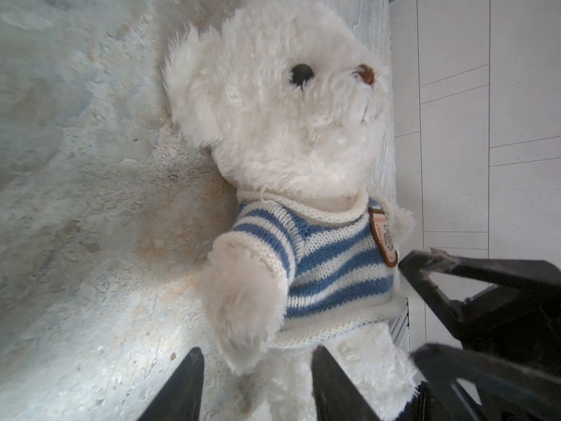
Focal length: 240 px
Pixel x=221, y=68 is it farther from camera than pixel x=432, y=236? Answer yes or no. No.
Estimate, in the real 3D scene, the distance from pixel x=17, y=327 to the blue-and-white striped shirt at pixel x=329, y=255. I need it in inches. 5.9 inches.
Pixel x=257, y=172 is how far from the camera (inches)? 5.6 inches.
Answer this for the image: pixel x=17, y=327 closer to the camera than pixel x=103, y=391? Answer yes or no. Yes.
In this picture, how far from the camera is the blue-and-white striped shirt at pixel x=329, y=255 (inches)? 5.4 inches.
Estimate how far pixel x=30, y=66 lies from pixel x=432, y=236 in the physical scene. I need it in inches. 29.6 inches.
